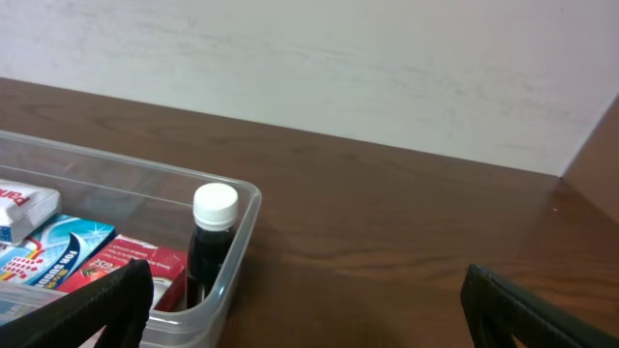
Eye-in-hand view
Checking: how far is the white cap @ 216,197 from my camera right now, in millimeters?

It's 207 millimeters away.

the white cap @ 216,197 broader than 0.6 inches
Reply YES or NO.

YES.

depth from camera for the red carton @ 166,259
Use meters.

Around 0.248 meters.

